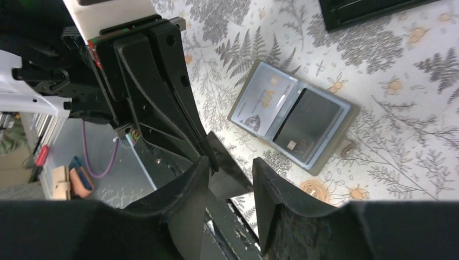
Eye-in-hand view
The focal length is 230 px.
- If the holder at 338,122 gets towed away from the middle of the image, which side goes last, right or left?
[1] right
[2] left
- [2]
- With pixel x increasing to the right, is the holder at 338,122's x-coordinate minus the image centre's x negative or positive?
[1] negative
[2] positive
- [2]
